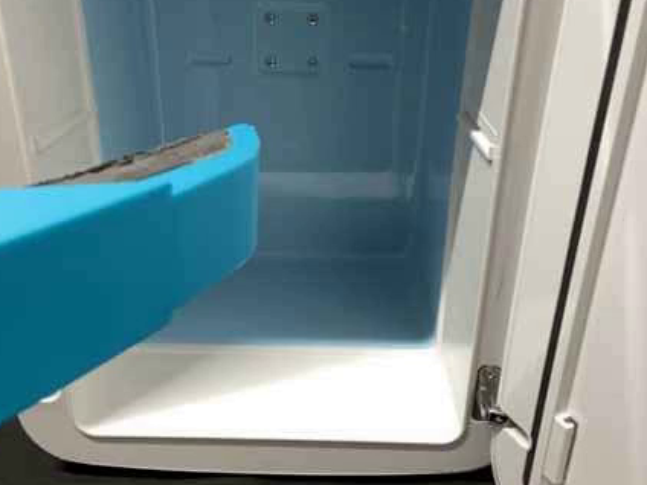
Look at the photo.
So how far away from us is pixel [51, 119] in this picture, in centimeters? Estimated at 34.5 cm.
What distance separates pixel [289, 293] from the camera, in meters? Looks like 0.496 m.
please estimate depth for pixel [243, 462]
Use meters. Close to 0.381 m.
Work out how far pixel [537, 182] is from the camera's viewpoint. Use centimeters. That's 28.9 cm.
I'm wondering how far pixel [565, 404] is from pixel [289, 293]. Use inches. About 9.4 in apart.
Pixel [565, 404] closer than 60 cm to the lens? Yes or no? yes
